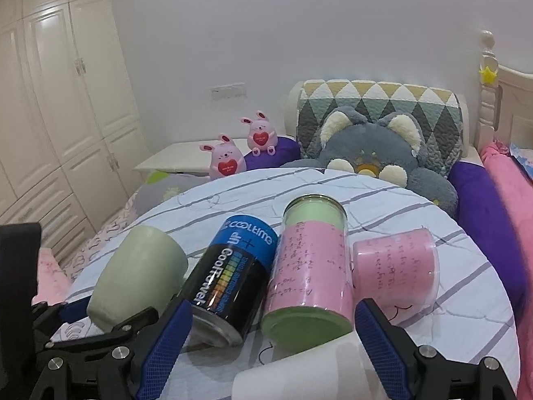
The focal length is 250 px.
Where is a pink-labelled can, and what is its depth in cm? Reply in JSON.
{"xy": [395, 272], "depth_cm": 17.4}
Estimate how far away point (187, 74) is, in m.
1.259
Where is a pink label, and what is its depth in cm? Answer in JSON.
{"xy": [312, 274], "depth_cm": 16.8}
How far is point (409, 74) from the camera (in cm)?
76.7
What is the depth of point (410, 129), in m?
0.688
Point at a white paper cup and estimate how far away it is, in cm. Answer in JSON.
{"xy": [325, 392], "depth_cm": 10.6}
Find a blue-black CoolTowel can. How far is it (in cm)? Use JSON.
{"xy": [226, 287], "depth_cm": 18.3}
